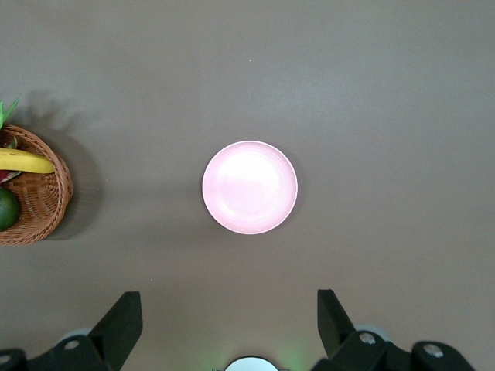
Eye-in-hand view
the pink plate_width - 19.5 centimetres
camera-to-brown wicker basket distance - 63.4 centimetres
